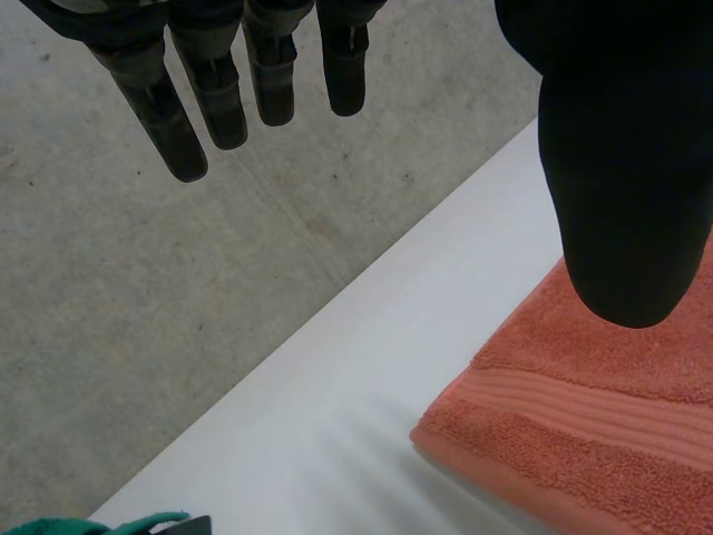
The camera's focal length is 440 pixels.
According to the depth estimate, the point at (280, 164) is 26 inches from the camera.
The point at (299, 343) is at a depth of 25 inches.
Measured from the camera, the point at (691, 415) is 8 inches away.
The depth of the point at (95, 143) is 22 inches.
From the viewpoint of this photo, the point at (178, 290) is 24 inches away.
